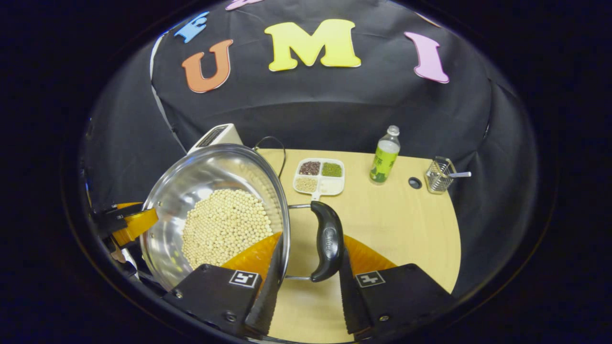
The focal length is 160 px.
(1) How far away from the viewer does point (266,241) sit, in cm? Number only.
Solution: 12
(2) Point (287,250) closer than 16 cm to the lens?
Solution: yes
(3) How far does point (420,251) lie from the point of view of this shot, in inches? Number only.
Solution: 11
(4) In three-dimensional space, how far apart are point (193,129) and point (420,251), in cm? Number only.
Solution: 118
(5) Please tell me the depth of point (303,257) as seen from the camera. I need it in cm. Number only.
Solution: 32
